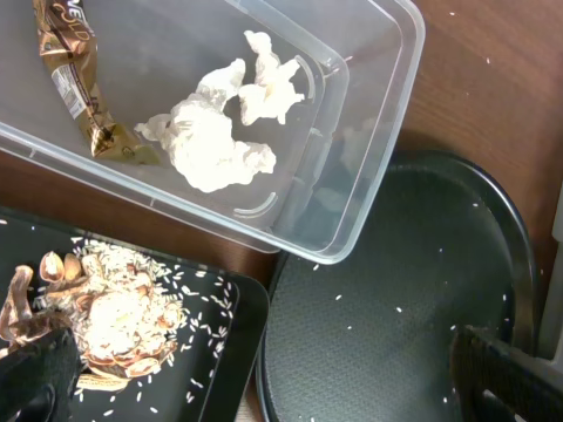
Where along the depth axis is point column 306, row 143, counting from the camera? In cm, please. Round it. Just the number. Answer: 34
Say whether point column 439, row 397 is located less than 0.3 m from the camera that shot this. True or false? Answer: false
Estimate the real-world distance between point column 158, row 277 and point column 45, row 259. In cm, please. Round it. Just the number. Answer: 8
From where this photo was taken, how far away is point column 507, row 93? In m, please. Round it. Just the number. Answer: 0.47
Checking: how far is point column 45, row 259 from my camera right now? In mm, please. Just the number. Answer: 252
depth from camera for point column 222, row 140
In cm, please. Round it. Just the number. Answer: 26
